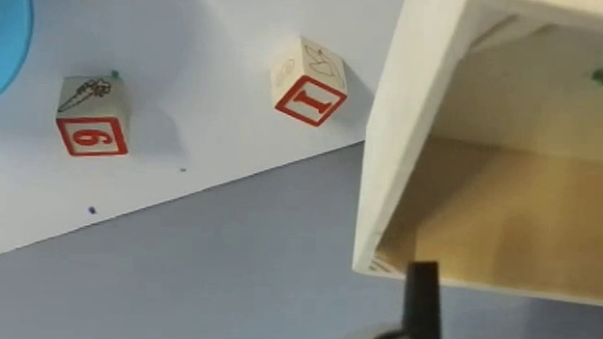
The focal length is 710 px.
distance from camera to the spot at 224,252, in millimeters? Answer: Maybe 452 mm.
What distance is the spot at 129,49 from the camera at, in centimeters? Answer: It's about 39.5 cm away.
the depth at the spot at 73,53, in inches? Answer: I'd estimate 15.6 in.
